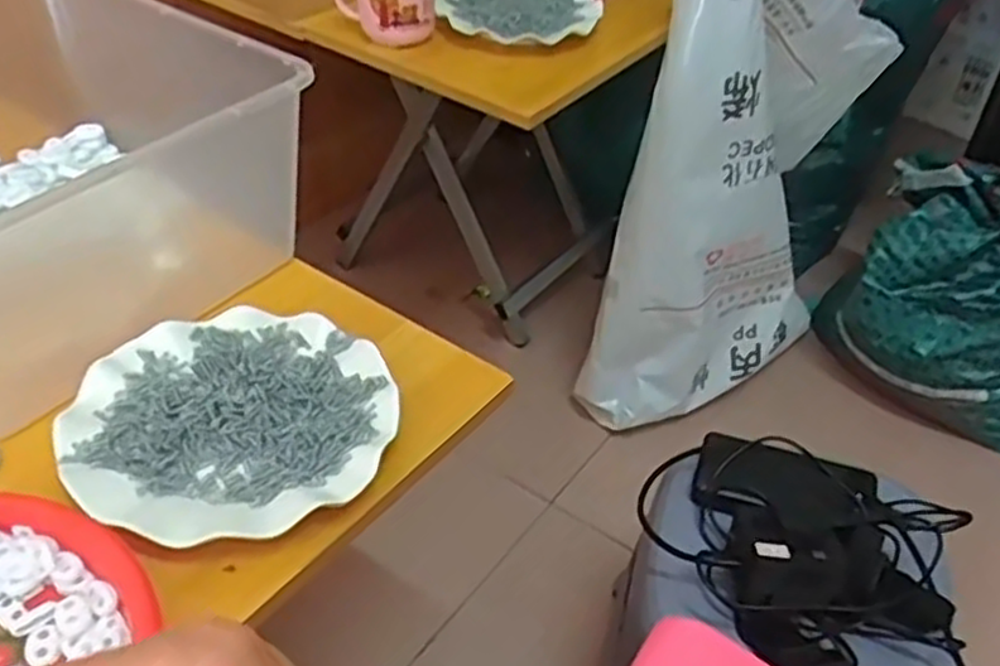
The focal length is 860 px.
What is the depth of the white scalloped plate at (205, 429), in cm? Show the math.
Edge pixels: (52, 427), (398, 427)
Physical size ≈ 20.9 cm
Size in the image = 398 - 52 = 346 px
Depth = focal length · physical size / size in the image = 860 · 20.9 / 346 = 51.9 cm
